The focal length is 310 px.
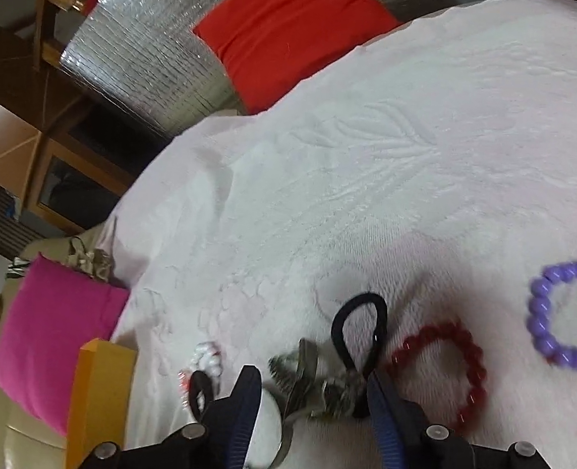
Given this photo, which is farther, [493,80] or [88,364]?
[88,364]

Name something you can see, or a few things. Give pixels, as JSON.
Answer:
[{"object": "red bracelet", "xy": [447, 376]}]

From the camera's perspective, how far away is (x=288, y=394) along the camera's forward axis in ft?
0.552

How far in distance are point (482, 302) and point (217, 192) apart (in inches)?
14.98

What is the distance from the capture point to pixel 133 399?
0.326 meters

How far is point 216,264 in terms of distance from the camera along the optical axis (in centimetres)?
32.5

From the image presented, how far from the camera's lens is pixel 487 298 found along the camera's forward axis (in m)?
0.125

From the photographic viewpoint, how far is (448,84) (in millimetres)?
235

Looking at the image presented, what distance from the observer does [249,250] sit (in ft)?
0.953

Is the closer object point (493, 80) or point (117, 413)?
point (493, 80)

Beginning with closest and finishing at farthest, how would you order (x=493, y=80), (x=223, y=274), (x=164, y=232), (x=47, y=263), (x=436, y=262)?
(x=436, y=262) → (x=493, y=80) → (x=223, y=274) → (x=164, y=232) → (x=47, y=263)

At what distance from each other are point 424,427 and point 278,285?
0.171 m

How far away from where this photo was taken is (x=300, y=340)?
187 millimetres

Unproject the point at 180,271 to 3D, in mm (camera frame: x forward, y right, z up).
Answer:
(402, -150, -47)

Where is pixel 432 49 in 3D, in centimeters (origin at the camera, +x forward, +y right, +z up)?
(29.4, 16.6, 23.7)

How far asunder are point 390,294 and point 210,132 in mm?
523

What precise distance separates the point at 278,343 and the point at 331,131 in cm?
22.7

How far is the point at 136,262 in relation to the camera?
2.119 ft
